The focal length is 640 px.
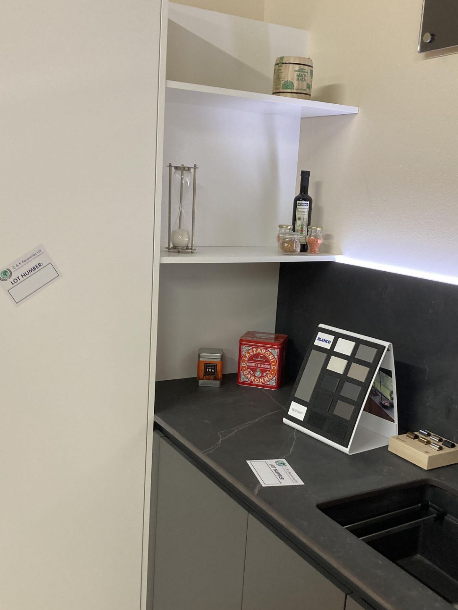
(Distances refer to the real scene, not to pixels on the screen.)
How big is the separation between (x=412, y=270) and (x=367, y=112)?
1.79 feet

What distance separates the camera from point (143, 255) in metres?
1.85

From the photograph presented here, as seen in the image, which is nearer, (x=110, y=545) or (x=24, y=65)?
(x=24, y=65)

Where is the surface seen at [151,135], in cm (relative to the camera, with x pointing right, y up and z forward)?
(-22, 47, 180)

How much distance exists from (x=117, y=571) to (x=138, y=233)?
1.06m

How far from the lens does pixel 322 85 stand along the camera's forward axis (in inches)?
89.5

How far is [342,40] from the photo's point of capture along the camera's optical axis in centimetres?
217

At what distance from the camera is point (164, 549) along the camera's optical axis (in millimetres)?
1981

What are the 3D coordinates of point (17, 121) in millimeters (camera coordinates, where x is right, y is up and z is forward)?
(-534, 463, 1631)

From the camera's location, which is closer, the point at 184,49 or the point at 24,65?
the point at 24,65

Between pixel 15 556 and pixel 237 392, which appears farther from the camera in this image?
pixel 237 392

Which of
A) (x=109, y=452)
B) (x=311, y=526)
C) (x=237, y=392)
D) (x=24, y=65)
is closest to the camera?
(x=311, y=526)

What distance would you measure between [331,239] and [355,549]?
122 centimetres

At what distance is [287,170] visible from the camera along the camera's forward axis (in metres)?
2.42

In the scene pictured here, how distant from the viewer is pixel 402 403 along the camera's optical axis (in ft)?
6.34

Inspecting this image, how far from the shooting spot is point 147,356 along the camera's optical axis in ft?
6.31

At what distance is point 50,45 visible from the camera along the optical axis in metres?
1.64

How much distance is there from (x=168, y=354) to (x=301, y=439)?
0.66 m

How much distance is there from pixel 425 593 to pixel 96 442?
3.49 feet

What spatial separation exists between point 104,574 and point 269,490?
77 centimetres

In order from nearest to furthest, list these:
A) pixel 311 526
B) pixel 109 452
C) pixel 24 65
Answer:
pixel 311 526, pixel 24 65, pixel 109 452

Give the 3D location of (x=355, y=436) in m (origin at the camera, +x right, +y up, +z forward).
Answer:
(0.38, -0.39, 1.90)

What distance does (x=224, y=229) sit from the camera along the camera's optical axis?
2.35 m
